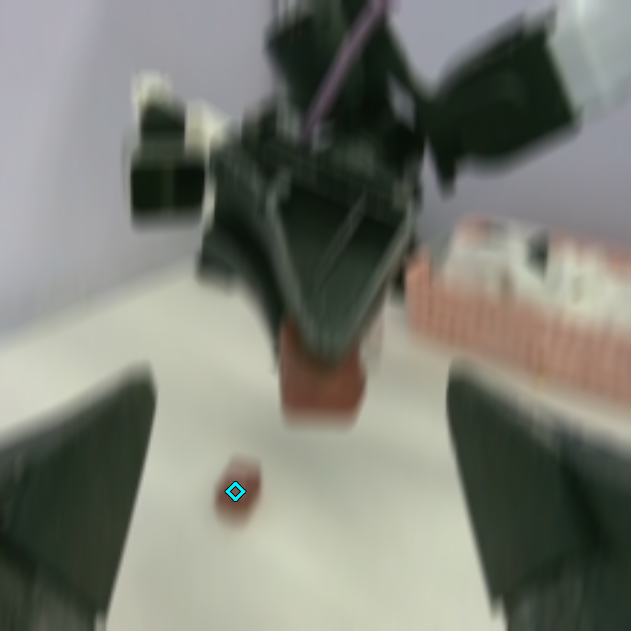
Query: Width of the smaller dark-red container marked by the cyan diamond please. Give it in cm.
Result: 3.2 cm
